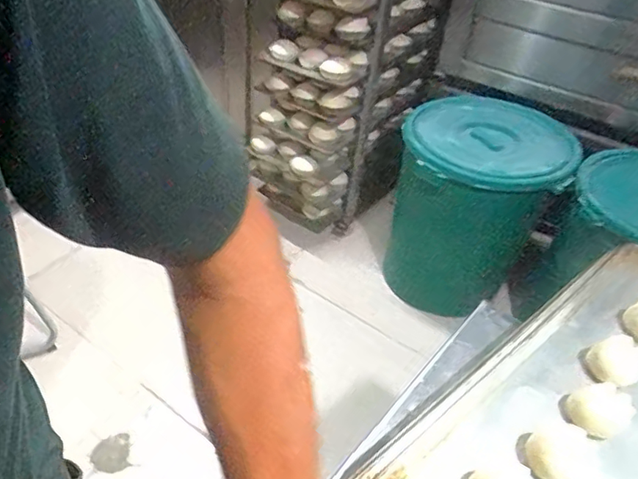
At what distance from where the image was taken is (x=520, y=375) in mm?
470

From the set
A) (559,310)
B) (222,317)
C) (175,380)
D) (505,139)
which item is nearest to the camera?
(222,317)

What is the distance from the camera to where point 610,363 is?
0.469 meters

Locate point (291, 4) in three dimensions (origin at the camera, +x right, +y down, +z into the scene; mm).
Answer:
(-80, -645, 1471)

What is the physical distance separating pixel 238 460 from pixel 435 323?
129.9 cm

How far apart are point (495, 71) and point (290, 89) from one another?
2.198 ft

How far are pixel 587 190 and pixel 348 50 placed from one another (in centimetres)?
69.4

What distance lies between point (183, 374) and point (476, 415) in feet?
3.421

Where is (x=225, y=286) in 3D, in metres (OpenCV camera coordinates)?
(-0.054, 0.027, 0.297)

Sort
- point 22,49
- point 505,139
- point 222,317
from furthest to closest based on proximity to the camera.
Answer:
point 505,139 > point 222,317 > point 22,49

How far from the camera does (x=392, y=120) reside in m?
1.798

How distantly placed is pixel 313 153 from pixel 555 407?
126.7 centimetres

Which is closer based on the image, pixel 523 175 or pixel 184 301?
pixel 184 301

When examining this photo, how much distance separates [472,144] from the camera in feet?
5.016

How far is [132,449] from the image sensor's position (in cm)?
122.6

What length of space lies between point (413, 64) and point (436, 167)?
0.508 meters

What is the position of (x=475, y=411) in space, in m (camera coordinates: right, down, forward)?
(0.125, 0.140, 0.440)

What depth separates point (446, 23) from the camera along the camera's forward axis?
1.769 m

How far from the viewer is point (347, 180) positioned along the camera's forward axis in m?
1.739

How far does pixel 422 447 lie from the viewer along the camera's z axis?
1.344 feet

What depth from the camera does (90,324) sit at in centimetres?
139.2

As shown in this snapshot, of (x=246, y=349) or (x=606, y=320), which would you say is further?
(x=606, y=320)
